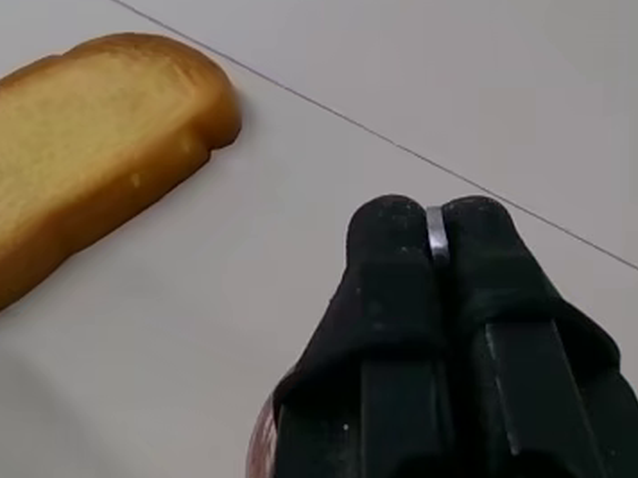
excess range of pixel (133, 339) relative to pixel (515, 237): 14.6 cm
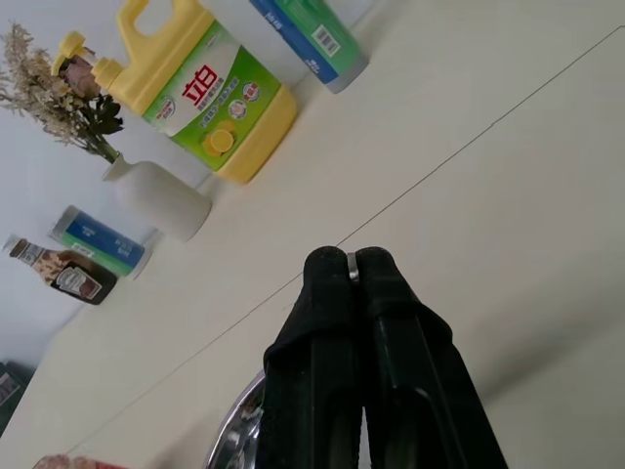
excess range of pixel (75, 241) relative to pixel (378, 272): 50.6 cm
